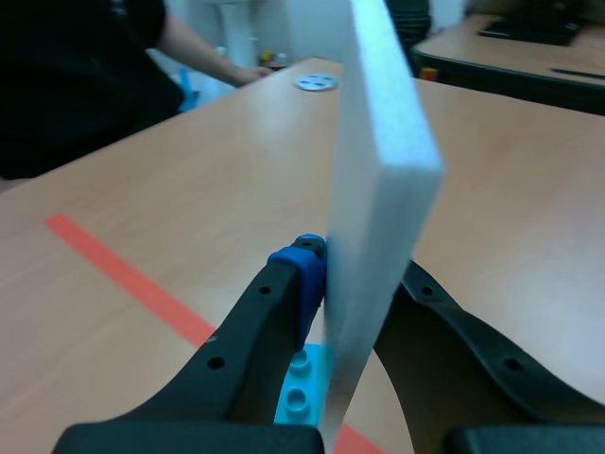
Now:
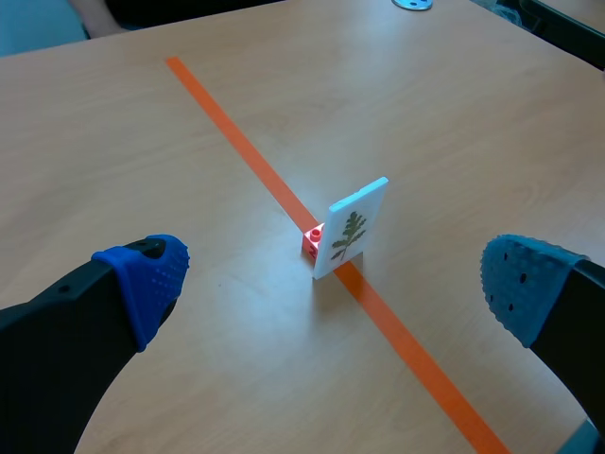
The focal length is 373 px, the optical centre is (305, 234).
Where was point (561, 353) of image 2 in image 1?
on the gripper
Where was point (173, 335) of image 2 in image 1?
out of view
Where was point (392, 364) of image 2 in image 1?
out of view
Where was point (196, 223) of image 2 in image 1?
out of view
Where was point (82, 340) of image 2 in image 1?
on the gripper
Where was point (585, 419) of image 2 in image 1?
out of view
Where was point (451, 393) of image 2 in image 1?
out of view
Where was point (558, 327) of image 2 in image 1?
on the gripper
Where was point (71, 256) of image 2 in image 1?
out of view
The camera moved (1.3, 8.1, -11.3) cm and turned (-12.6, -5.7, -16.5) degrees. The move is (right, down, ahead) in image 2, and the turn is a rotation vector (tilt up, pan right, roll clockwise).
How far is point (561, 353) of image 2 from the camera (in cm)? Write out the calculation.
Same point in image 1: it moves with the camera, so can't triangulate
Depth ≈ 8.5 cm
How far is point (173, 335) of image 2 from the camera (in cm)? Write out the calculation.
Same point in image 1: out of view, so can't triangulate
Depth ≈ 28.4 cm
